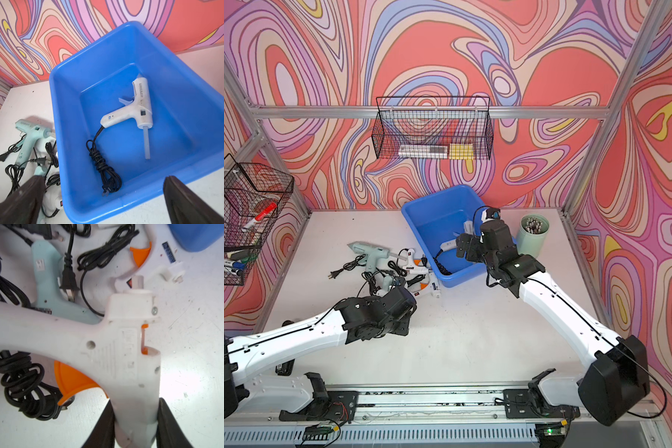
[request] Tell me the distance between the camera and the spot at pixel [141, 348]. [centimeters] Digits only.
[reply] 6.3
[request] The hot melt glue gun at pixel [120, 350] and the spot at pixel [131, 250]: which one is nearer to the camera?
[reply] hot melt glue gun at pixel [120, 350]
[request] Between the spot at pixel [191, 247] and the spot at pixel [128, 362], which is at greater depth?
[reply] spot at pixel [191, 247]
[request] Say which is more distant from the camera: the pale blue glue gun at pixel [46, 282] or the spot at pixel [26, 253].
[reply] spot at pixel [26, 253]
